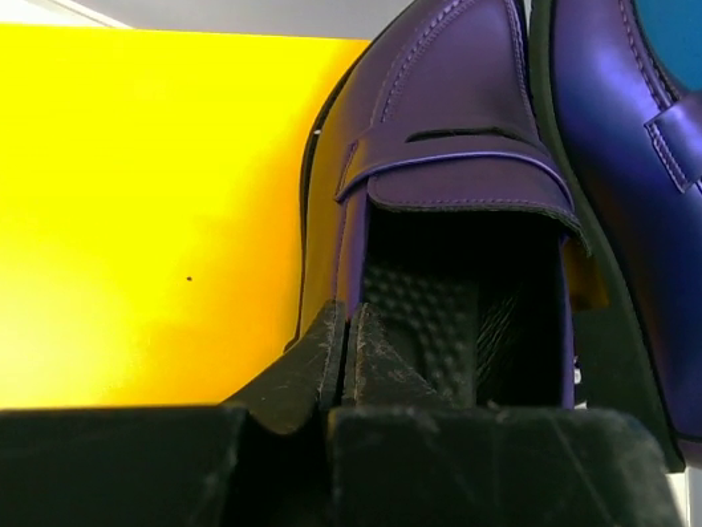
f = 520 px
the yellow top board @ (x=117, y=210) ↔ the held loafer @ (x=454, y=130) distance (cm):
13.5
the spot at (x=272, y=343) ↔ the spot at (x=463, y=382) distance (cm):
8.0
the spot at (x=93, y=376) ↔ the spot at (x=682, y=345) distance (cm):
23.2
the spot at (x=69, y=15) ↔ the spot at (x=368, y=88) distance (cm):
45.1
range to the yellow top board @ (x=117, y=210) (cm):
20.8
